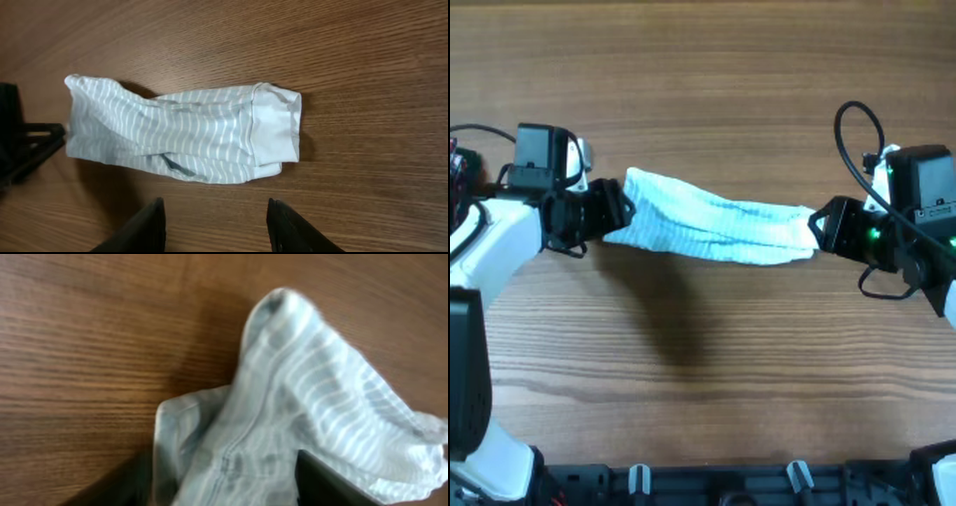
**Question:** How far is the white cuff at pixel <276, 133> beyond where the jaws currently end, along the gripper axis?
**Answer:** 10.4 centimeters

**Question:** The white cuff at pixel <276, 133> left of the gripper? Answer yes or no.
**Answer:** no

